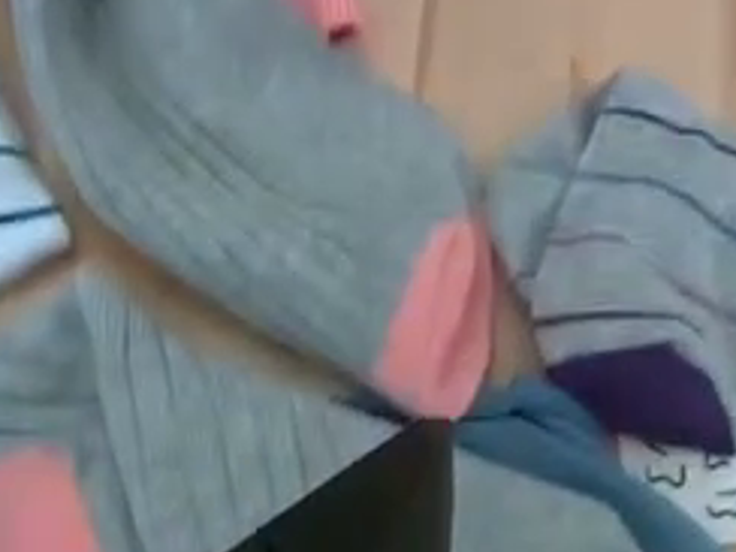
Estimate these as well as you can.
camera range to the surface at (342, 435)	0.21 m
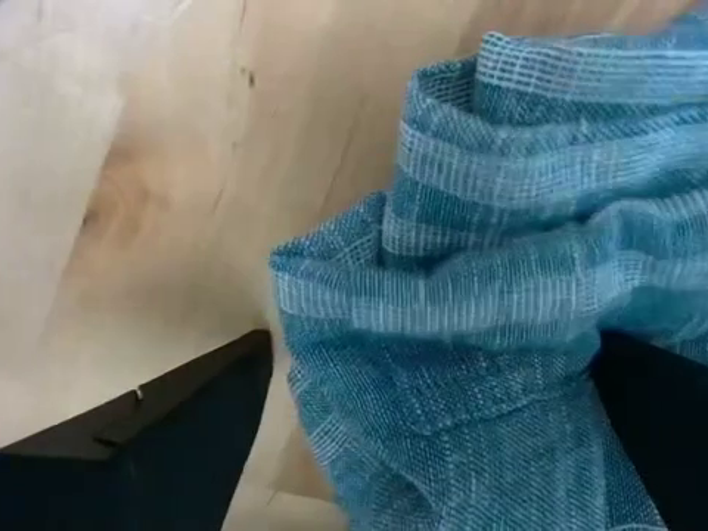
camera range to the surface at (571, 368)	0.09 m
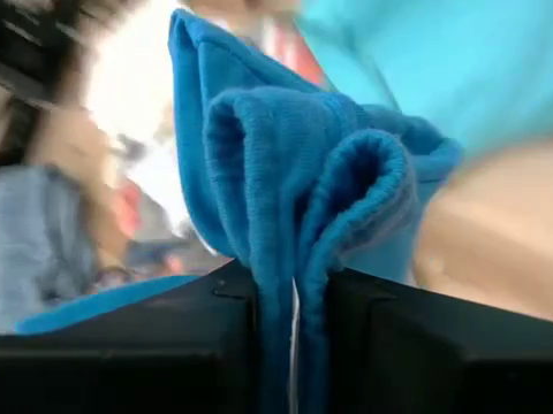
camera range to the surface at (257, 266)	0.08 m
